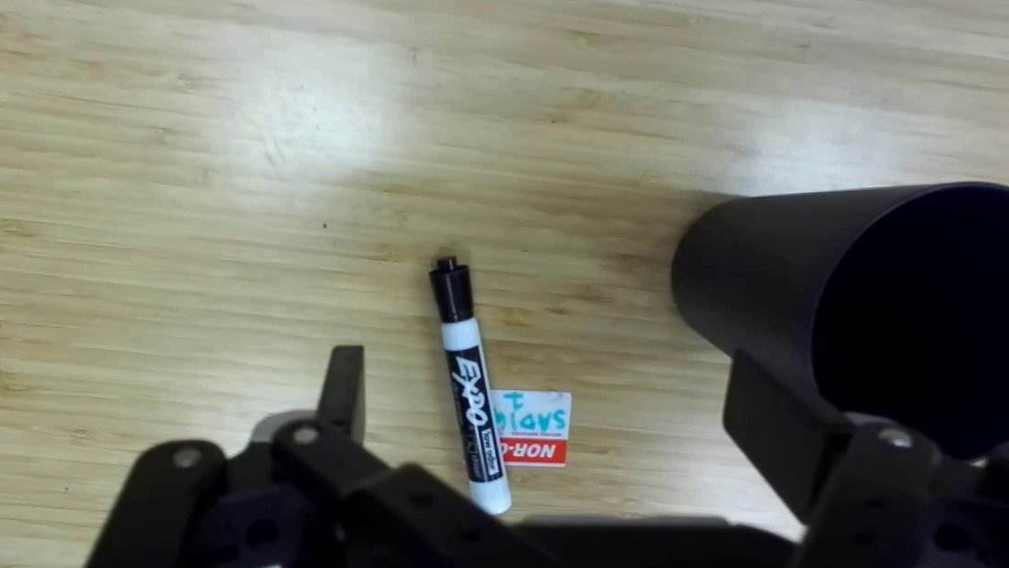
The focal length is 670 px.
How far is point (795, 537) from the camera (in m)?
0.342
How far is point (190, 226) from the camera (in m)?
0.295
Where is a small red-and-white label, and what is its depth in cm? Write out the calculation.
Pixel: (541, 420)
Edge pixels: (529, 466), (531, 390)
Size in the image = sqrt((531 - 529)^2 + (466 - 390)^2) = 76 px
Physical size: about 3.8 cm
Depth = focal length * physical size / size in the image = 670 * 3.8 / 76 = 33.5 cm
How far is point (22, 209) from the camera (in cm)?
29.1
